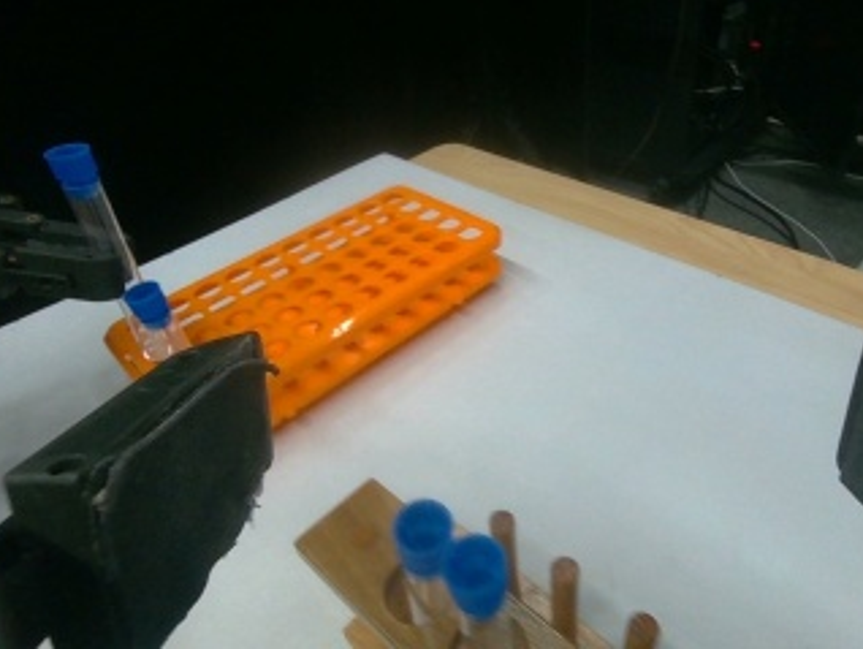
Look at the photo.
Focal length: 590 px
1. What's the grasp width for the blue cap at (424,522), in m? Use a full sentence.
The width across the blue cap at (424,522) works out to 0.014 m.
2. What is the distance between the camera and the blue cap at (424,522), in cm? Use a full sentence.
The depth of the blue cap at (424,522) is 15.9 cm.
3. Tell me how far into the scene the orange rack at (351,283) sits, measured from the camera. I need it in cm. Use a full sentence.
The depth of the orange rack at (351,283) is 39.1 cm.
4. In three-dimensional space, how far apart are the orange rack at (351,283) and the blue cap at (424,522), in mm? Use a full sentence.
The real-world distance between the orange rack at (351,283) and the blue cap at (424,522) is approximately 257 mm.
